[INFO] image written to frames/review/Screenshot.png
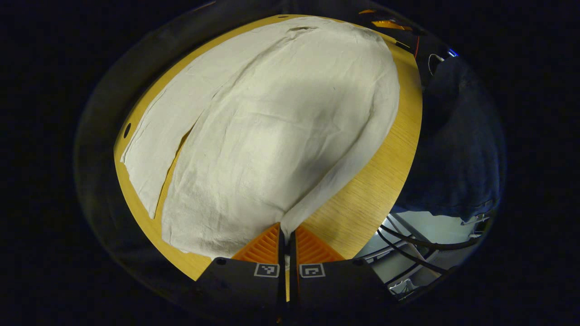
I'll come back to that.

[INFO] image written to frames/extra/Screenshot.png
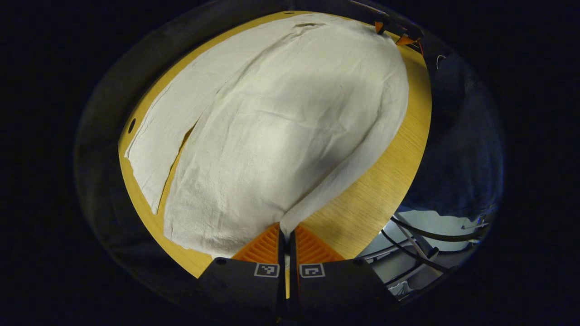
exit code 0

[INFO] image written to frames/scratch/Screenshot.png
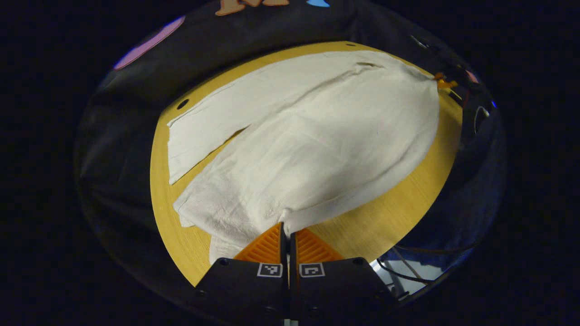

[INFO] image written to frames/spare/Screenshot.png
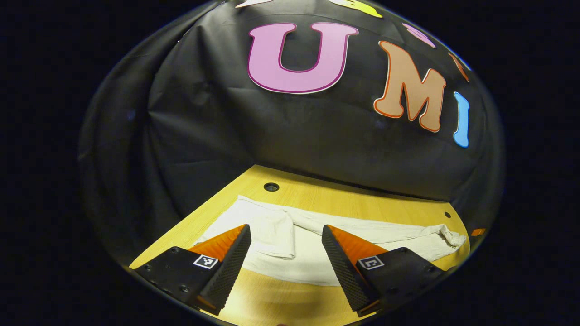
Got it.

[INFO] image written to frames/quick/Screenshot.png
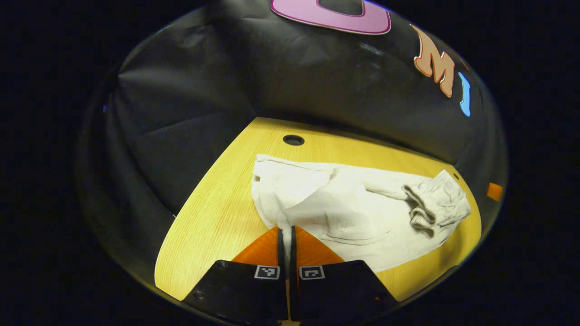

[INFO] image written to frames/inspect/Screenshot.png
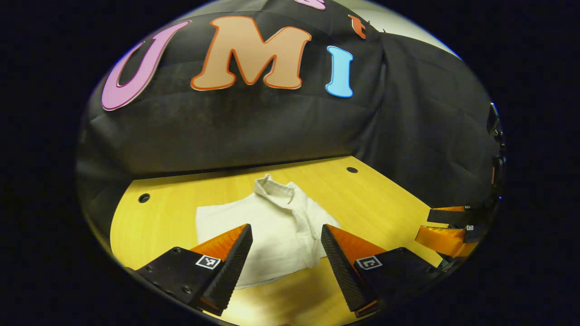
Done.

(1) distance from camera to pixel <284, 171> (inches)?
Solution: 20.7
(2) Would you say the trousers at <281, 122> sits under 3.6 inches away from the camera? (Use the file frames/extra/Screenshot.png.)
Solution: No
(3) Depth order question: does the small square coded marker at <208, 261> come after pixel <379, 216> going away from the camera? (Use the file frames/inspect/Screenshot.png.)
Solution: No
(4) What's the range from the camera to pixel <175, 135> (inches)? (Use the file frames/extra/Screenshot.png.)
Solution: 6.5
